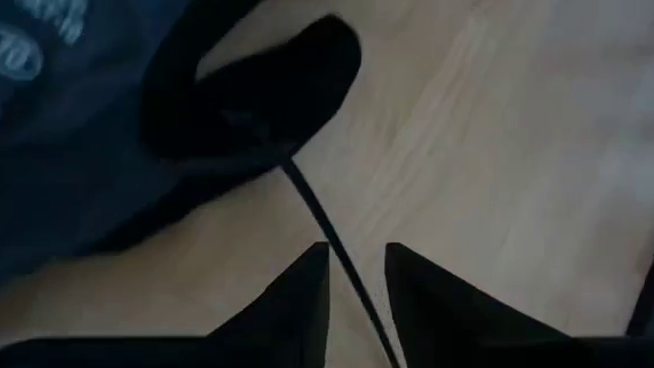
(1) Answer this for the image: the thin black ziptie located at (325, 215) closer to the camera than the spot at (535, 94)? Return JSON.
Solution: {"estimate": true}
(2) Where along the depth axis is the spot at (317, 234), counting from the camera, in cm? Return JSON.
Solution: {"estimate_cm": 12.6}
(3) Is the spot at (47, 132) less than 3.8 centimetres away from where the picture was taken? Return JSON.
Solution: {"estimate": false}
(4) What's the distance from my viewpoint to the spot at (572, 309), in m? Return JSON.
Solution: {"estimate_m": 0.211}
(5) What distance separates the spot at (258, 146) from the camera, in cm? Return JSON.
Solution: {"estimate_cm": 9.9}
